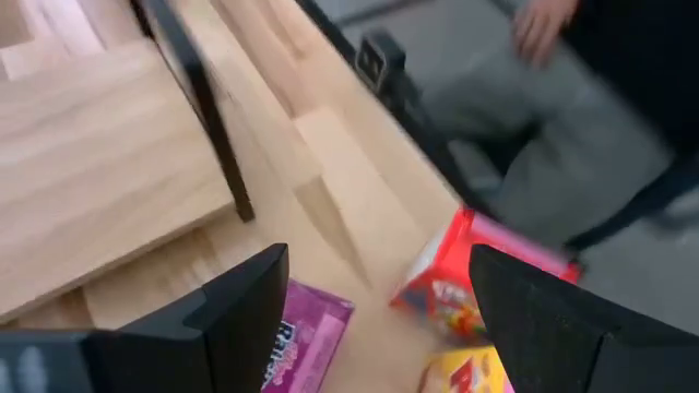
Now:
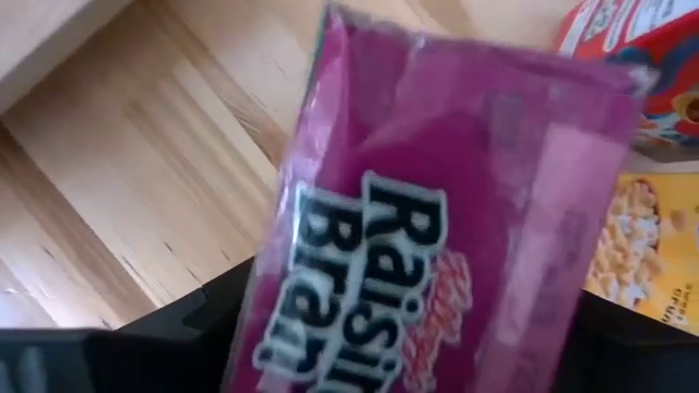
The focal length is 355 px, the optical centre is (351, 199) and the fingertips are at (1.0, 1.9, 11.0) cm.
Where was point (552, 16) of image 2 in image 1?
[406, 261]
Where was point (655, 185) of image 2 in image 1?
[442, 360]
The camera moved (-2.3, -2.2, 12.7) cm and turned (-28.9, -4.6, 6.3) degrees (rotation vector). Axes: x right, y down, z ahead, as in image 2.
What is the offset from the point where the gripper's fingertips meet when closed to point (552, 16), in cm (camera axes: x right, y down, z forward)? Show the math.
Same point in image 1: (406, 261)
Lens distortion: small
Without the rotation = (406, 261) rotated by (28.9, 4.6, -6.3) degrees = (436, 68)
Parallax in x = 436 - 552 = -116 px
Pixels from centre = 436 - 351 = 85 px
Depth = (focal length * move right - pixels from centre * move ahead) / parallax = (355 * (-2.3) - 85 * 12.7) / (-116) = (-816.5 - 1079.5) / (-116) = -1896 / (-116) = 16.3 cm
Right of the camera ≈ 9.3 cm
Down from the camera ≈ -8.5 cm
Offset = (right, down, depth) - fingertips = (9.3, -8.5, 16.3) - (1.0, 1.9, 11.0) = (8.3, -10.4, 5.3) cm
Would closing now pinch that exact spot? no
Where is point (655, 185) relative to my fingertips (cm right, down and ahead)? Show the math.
Same point in image 1: (442, 360)
Lens distortion: small
Without the rotation = (442, 360) rotated by (28.9, 4.6, -6.3) degrees = (471, 161)
Parallax in x = 471 - 655 = -184 px
Pixels from centre = 471 - 351 = 120 px
Depth = (focal length * move right - pixels from centre * move ahead) / parallax = (355 * (-2.3) - 120 * 12.7) / (-184) = (-816.5 - 1524) / (-184) = -2340.5 / (-184) = 12.7 cm
Right of the camera = (x - centre x) * depth / focal length = (655 - 351) * 12.7 / 355 = 10.9 cm
Down from the camera = (y - centre y) * depth / focal length = (185 - 199) * 12.7 / 355 = -0.5 cm
Offset = (right, down, depth) - fingertips = (10.9, -0.5, 12.7) - (1.0, 1.9, 11.0) = (9.9, -2.4, 1.7) cm
Would closing now pinch that exact spot? no
